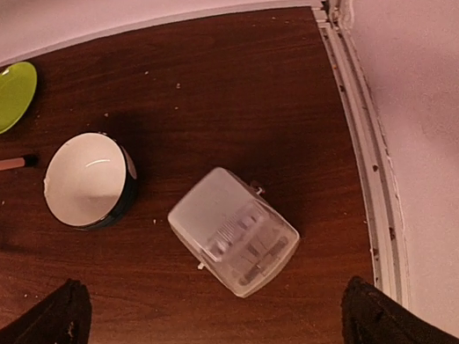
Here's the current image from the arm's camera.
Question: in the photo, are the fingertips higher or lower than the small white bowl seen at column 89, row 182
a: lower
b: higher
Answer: a

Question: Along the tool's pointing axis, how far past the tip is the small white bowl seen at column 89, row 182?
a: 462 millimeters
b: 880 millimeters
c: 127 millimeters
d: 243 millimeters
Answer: d

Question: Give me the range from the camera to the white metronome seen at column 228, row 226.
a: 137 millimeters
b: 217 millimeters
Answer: a

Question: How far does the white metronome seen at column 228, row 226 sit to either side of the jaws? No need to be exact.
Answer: 7 millimeters to the right.

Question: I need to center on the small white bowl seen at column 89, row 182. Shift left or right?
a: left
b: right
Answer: a

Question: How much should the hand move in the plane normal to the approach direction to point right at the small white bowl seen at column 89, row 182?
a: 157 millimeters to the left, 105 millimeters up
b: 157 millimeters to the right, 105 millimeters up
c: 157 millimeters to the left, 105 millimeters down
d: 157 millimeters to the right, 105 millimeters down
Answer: c

